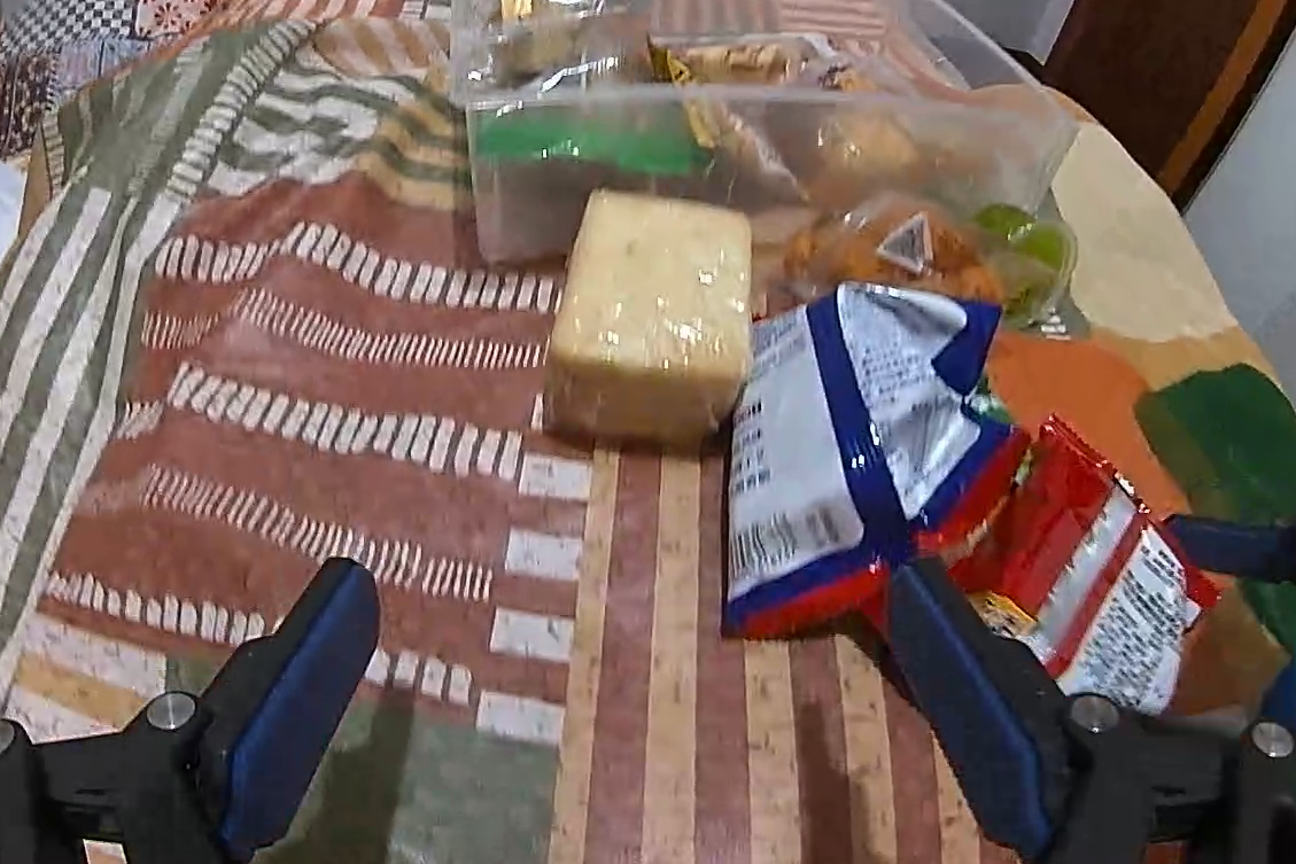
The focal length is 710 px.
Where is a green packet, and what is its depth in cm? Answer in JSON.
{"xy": [649, 142], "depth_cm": 23.0}
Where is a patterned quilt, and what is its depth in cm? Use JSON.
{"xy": [598, 857], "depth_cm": 12.8}
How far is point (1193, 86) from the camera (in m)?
1.424
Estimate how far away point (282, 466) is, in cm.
18.7
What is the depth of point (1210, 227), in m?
1.048
